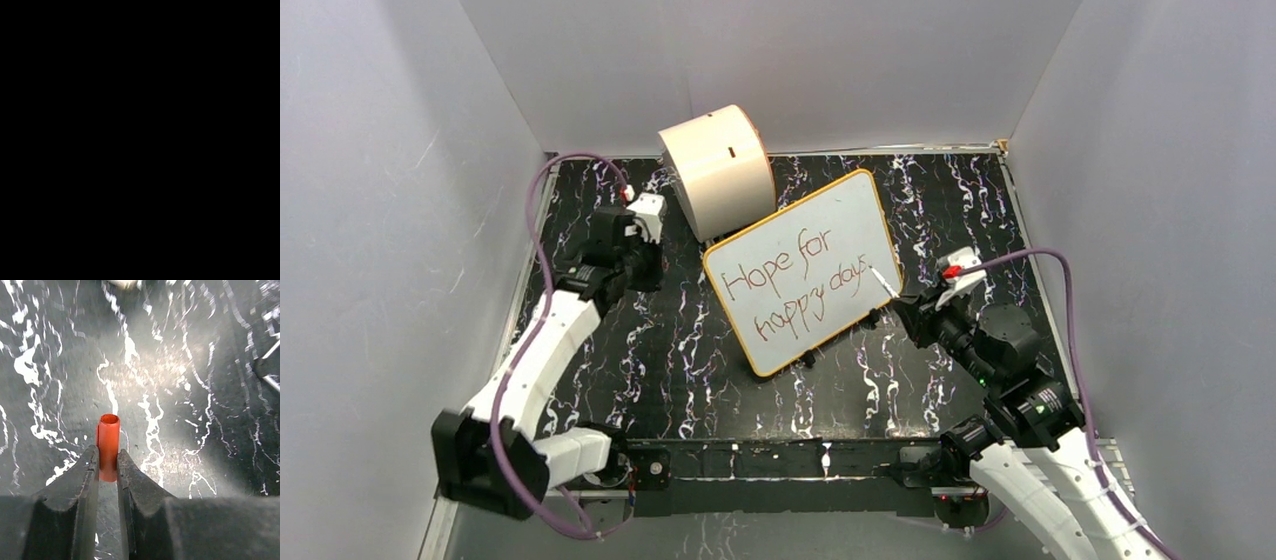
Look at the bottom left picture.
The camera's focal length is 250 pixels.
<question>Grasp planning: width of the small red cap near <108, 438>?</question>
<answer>0.4 inches</answer>
